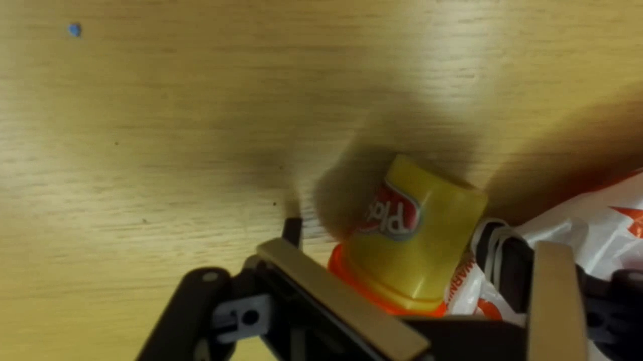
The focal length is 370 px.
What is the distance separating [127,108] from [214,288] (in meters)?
0.08

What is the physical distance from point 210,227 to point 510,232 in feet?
0.41

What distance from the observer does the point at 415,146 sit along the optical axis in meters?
0.15

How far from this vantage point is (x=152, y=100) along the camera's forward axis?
0.434 feet

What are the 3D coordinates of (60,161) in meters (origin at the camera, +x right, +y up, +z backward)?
(-0.100, 0.008, -0.140)

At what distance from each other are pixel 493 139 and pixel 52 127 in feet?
0.56

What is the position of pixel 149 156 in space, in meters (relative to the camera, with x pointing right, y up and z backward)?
(-0.067, 0.010, -0.142)

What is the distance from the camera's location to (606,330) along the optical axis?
114 millimetres

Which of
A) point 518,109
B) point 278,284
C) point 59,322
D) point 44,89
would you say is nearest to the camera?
point 278,284

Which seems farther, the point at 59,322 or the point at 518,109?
the point at 59,322

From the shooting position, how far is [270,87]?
0.13 meters

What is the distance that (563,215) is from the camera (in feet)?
0.51

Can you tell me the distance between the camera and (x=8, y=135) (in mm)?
133

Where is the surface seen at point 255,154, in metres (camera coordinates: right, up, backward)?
(-0.027, 0.011, -0.147)

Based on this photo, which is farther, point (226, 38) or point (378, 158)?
point (378, 158)

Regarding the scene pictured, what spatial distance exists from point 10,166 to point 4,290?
66 millimetres

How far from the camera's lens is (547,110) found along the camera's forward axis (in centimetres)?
15.0

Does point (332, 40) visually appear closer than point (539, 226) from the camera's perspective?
Yes

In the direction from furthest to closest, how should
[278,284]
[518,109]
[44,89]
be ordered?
[518,109] > [44,89] > [278,284]

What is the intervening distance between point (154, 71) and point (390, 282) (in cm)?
11.1

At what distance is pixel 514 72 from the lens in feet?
0.46

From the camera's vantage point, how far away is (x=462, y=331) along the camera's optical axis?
9.0 cm

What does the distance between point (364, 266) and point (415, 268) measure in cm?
1.8
